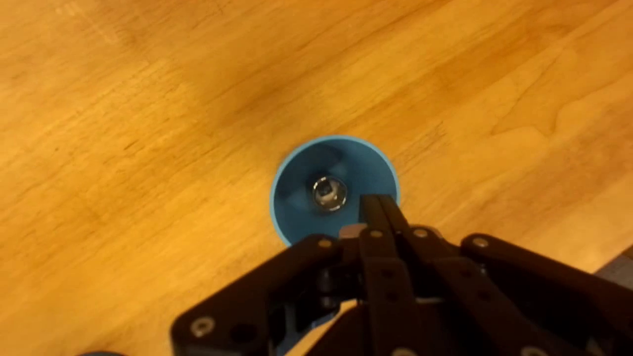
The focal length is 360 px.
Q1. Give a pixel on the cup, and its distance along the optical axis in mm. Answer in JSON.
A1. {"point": [296, 171], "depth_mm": 280}

